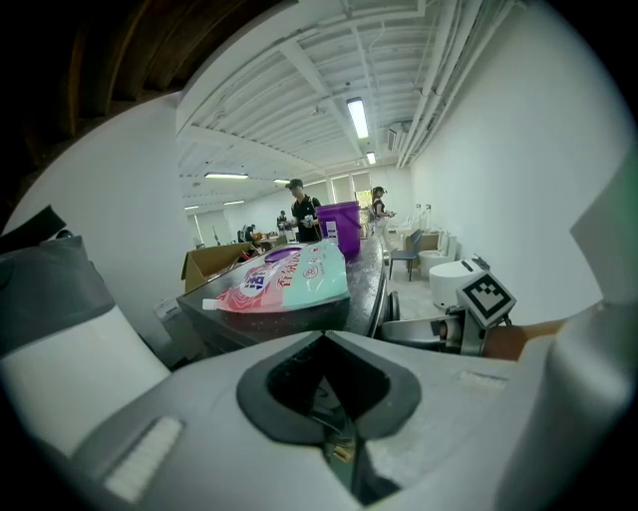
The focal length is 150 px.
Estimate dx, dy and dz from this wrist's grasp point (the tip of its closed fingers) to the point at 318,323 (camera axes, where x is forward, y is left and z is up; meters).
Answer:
(0.092, 0.010, -0.042)

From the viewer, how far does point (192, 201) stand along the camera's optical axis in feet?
11.655

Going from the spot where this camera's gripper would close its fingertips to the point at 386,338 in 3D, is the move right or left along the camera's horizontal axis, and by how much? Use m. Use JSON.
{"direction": "right", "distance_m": 0.073}

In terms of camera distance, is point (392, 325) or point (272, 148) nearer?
point (392, 325)

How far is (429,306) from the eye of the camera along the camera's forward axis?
1548mm

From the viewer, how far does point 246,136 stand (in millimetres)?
2061

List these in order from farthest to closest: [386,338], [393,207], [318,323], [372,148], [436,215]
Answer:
[393,207] → [372,148] → [436,215] → [318,323] → [386,338]

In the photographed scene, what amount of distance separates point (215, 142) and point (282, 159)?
71.05 inches

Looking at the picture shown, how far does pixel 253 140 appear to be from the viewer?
2.263 metres

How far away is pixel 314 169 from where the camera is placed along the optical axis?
4.308 m

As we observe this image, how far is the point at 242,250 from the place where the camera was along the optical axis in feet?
3.481

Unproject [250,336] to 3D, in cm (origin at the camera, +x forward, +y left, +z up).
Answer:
(19.1, 10.0, -11.6)

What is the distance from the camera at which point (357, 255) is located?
1.511ft

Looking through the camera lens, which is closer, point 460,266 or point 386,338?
point 386,338

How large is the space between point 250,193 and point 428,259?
4.946 meters

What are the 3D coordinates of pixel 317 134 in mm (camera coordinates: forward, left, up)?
(2519, 53, 2448)

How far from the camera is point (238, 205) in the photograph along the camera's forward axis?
4.338m

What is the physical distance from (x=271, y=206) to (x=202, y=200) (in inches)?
84.18

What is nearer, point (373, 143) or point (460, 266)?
point (460, 266)

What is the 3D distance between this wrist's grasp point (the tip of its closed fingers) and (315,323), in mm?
103

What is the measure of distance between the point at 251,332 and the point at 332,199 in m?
4.897

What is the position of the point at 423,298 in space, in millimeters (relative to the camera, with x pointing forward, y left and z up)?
(1702, -1343, -552)

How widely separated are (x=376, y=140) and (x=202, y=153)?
3.600 m

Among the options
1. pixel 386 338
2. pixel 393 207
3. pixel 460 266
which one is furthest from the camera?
pixel 393 207

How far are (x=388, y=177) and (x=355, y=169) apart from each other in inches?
41.22

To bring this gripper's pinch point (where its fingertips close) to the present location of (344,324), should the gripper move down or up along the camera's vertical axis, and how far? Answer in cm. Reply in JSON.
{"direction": "down", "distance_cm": 3.9}

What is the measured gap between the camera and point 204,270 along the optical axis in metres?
0.784
